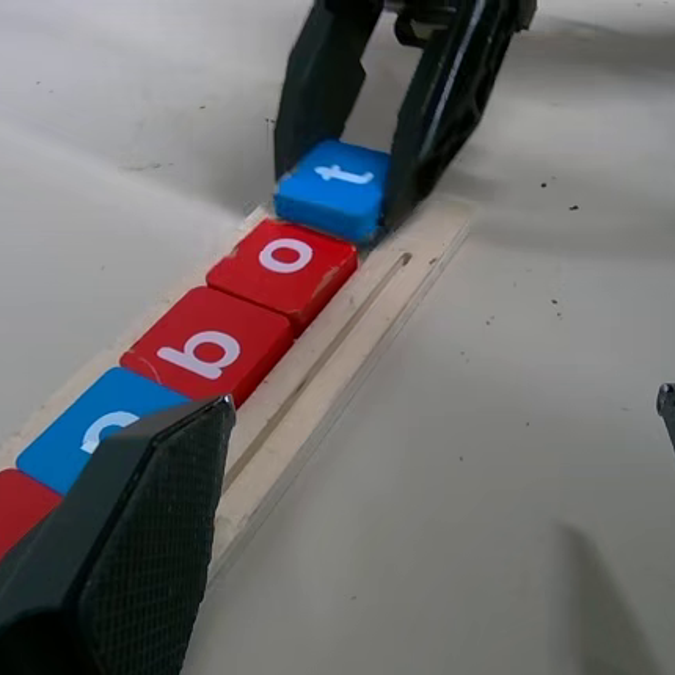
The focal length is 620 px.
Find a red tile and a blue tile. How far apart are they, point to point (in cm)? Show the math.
Red tile: pixel (217, 344), depth ~ 14.3 cm
Blue tile: pixel (123, 396), depth ~ 13.2 cm
Difference across the image ~ 2.1 cm
Depth difference = 14.3 - 13.2 = 1.1 cm
Straight-line distance = sqrt(difference across the image**2 + depth difference**2) = sqrt(2.1**2 + 1.1**2) = 2.4 cm
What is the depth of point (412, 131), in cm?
16.6
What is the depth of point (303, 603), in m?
0.119
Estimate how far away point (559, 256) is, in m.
0.183
